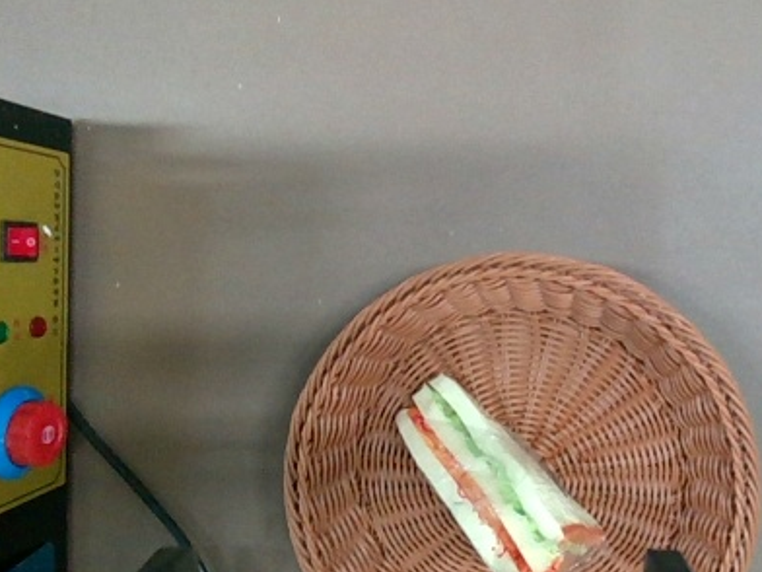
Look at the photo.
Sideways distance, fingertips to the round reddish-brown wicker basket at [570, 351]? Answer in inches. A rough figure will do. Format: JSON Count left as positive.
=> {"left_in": -3}
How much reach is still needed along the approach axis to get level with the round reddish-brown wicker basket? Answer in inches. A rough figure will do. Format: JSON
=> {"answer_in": 13}
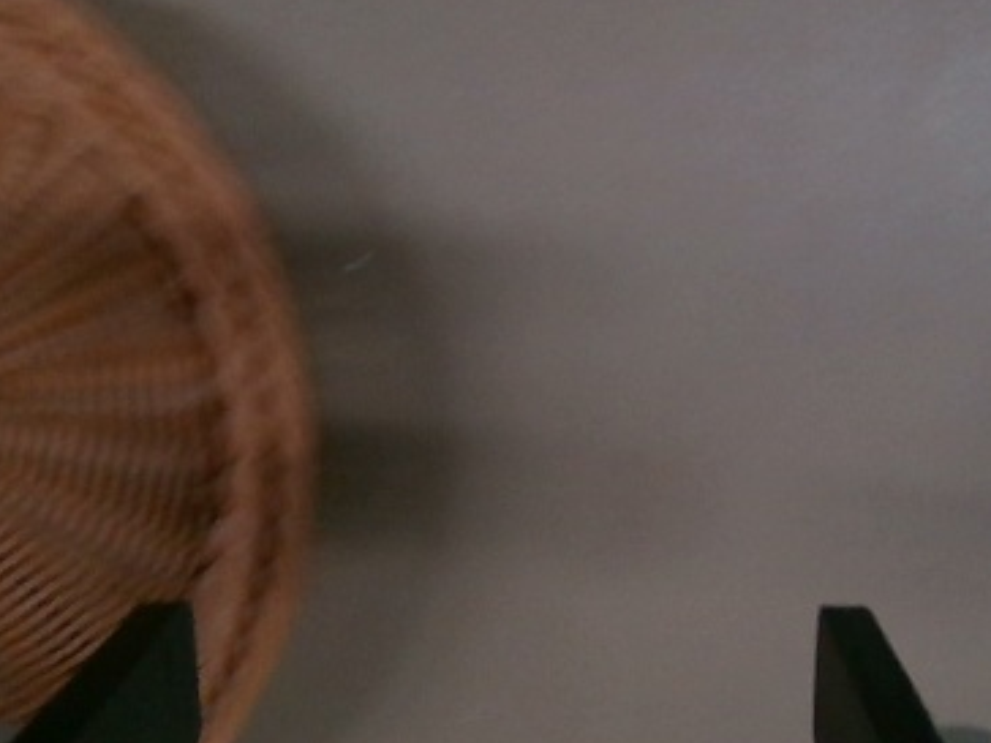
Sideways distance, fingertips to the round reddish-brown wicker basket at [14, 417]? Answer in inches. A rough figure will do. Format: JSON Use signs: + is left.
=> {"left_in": 7}
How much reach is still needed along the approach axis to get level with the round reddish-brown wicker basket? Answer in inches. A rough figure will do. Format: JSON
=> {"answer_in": 6}
